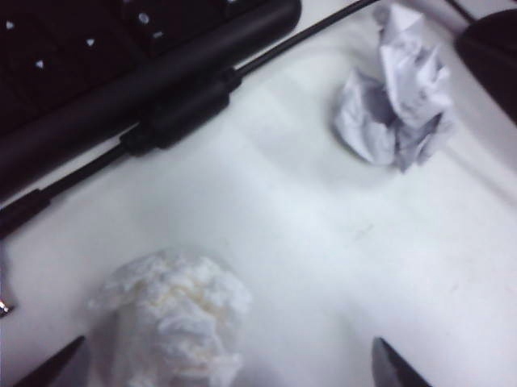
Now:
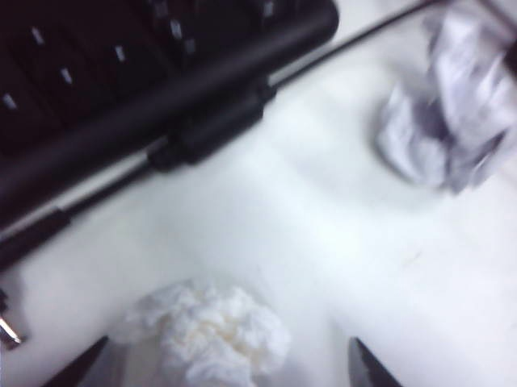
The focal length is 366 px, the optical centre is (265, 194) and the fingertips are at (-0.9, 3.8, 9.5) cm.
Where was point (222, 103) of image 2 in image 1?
[190, 90]
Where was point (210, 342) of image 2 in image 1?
[180, 302]
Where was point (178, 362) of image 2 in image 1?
[152, 320]
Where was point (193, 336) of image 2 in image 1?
[165, 299]
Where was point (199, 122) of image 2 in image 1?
[168, 107]
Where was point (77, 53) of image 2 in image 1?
[51, 43]
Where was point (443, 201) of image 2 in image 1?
[394, 179]
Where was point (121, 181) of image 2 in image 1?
[96, 164]
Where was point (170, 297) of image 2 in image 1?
[144, 266]
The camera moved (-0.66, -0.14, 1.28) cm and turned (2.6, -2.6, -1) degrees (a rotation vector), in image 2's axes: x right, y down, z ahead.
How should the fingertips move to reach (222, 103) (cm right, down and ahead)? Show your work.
Same point in image 1: (190, 90)
Lens distortion: small
With the camera's turn undone = (190, 90) rotated by (-2.6, 2.6, 1) degrees = (210, 107)
Parallax in x = 210 - 222 = -12 px
Pixels from centre = 210 - 265 = -55 px
Depth = (focal length × move right - pixels from centre × move ahead) / parallax = (366 × (-0.66) - (-55) × 1.28) / (-12) = (-241.56 - (-70.4)) / (-12) = -171.16 / (-12) = 14.3 cm
Right of the camera = (x - centre x) × depth / focal length = (222 - 265) × 14.3 / 366 = -1.7 cm
Down from the camera = (y - centre y) × depth / focal length = (103 - 194) × 14.3 / 366 = -3.6 cm
From the fingertips = (right, down, depth) - fingertips = (-1.7, -3.6, 14.3) - (-0.9, 3.8, 9.5) = (-0.8, -7.4, 4.8) cm
Between the fingers? no
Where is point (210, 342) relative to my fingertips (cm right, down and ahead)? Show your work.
Same point in image 1: (180, 302)
Lens distortion: small
With the camera's turn undone = (180, 302) rotated by (-2.6, 2.6, 1) degrees = (194, 318)
Parallax in y = 318 - 342 = -24 px
Pixels from centre = 318 - 194 = 124 px
Depth = (focal length × move down - pixels from centre × move ahead) / parallax = (366 × (-0.14) - 124 × 1.28) / (-24) = (-51.24 - 158.72) / (-24) = -209.96 / (-24) = 8.7 cm
Right of the camera = (x - centre x) × depth / focal length = (210 - 265) × 8.7 / 366 = -1.3 cm
Down from the camera = (y - centre y) × depth / focal length = (342 - 194) × 8.7 / 366 = 3.5 cm
From the fingertips = (right, down, depth) - fingertips = (-1.3, 3.5, 8.7) - (-0.9, 3.8, 9.5) = (-0.4, -0.3, -0.8) cm
Between the fingers? yes
